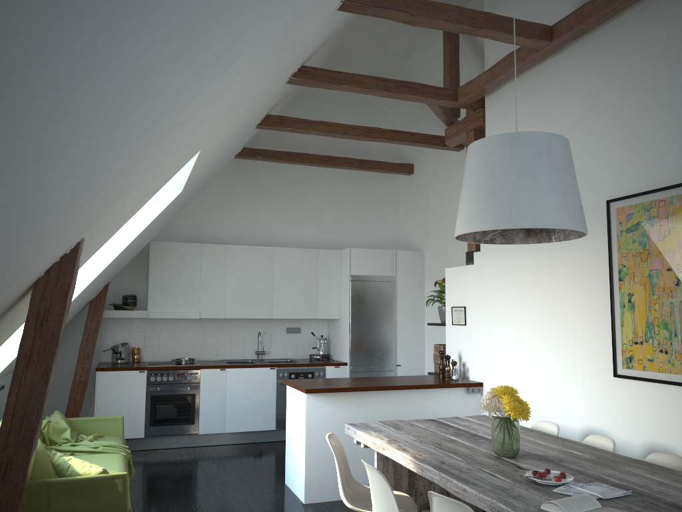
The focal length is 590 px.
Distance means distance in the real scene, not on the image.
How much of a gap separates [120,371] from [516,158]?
514 cm

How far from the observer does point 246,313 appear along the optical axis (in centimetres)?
730

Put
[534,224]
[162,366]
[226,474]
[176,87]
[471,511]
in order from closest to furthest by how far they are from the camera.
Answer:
[176,87]
[471,511]
[534,224]
[226,474]
[162,366]

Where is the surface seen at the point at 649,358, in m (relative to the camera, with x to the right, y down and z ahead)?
(1.90, 0.63, 3.64)

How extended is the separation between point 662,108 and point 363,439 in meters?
2.76

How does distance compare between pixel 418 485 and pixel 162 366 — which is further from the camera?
pixel 162 366

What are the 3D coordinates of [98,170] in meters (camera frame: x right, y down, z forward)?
(-0.79, -0.28, 1.91)

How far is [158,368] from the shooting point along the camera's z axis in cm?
663

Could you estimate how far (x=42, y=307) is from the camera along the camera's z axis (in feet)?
8.52

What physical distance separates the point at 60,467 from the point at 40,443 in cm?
20

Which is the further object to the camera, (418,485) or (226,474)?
(226,474)

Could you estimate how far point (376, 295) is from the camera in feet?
24.8

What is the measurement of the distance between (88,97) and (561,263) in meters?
3.88

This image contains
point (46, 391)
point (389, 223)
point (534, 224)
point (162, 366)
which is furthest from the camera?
point (389, 223)

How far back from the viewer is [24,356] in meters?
2.56

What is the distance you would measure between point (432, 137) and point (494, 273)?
227 centimetres

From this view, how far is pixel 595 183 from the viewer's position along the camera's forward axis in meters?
4.16

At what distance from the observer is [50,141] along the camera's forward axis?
4.30 ft

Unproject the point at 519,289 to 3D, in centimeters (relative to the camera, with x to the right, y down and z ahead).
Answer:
(148, 28, 492)

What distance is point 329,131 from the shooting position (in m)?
6.48

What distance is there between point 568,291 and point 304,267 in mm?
3892

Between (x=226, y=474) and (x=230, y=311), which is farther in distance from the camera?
(x=230, y=311)

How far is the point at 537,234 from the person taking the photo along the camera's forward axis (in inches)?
138
